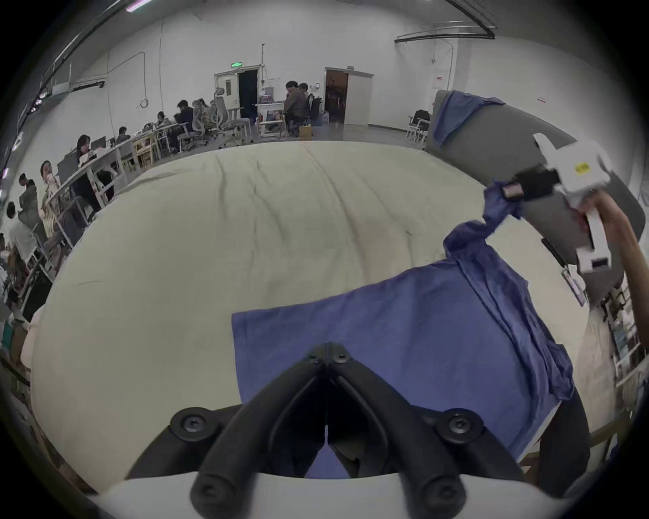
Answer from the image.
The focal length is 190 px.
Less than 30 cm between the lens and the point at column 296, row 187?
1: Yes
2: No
2

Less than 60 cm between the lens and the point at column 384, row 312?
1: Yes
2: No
1

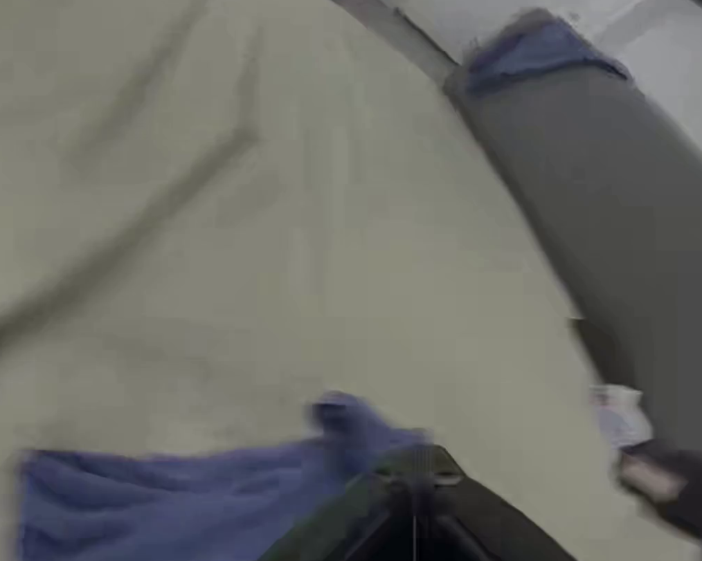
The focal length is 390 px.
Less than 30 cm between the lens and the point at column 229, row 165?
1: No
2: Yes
1

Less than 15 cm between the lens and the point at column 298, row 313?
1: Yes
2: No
2

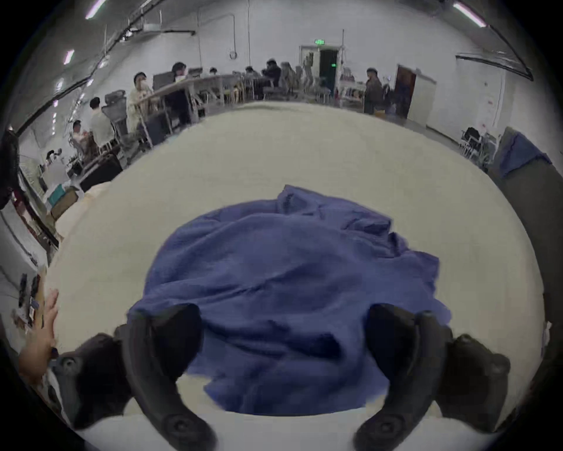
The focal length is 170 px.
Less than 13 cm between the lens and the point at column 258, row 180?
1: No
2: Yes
1

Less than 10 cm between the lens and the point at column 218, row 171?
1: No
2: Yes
1

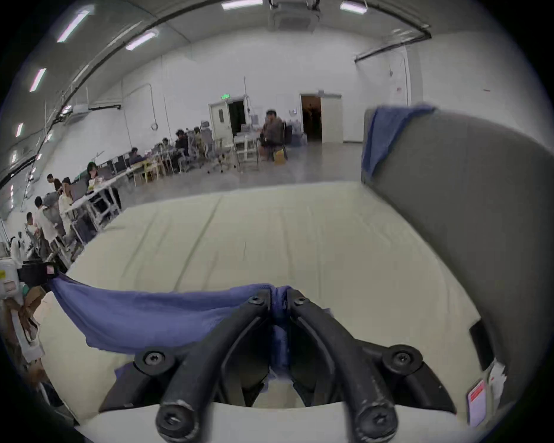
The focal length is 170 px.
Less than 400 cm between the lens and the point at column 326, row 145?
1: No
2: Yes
1

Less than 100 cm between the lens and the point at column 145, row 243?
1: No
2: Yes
2

